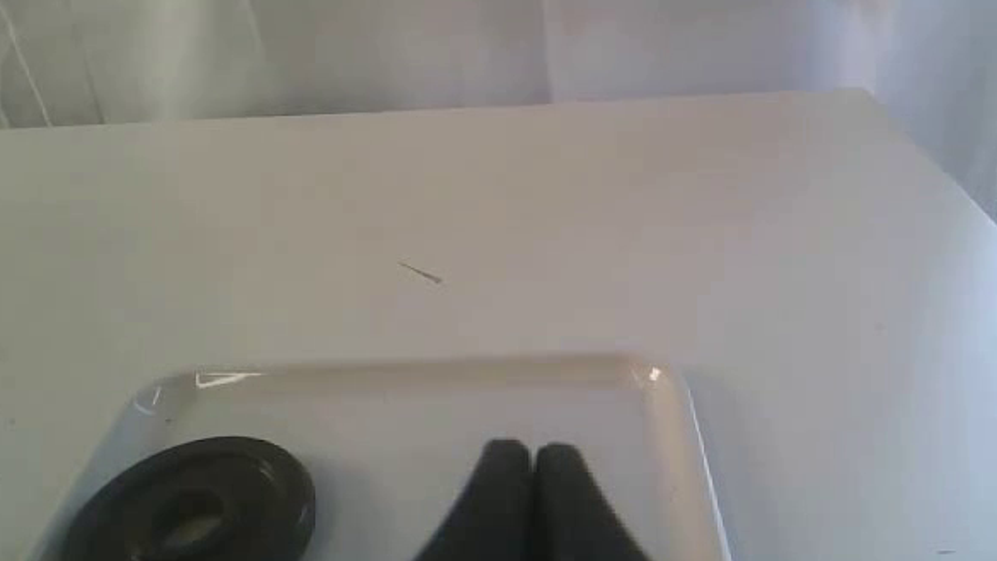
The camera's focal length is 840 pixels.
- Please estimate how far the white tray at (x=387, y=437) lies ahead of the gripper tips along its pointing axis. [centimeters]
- Around 22.1 centimeters forward.
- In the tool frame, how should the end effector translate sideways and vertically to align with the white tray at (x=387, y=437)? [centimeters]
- It's 6.0 centimeters left and 12.6 centimeters down in the gripper's frame.
